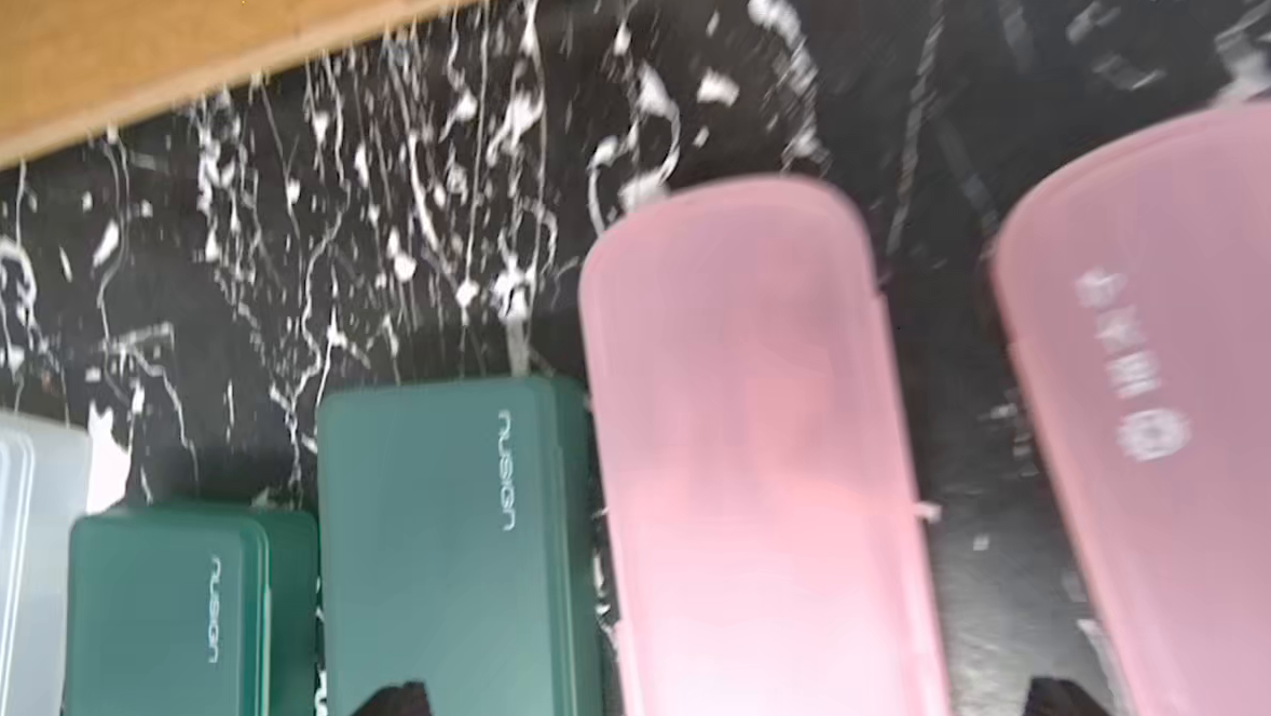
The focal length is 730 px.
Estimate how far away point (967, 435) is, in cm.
18.3
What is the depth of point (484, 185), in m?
0.22
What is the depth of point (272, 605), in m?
0.21
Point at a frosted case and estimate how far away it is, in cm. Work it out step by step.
Position in the image: (782, 661)
Edges: (620, 602), (925, 552)
Apparent size = √((925 - 620)² + (602 - 552)²) = 309 px
Actual size ≈ 8.3 cm
Depth = focal length × actual size / apparent size = 730 × 8.3 / 309 = 19.6 cm
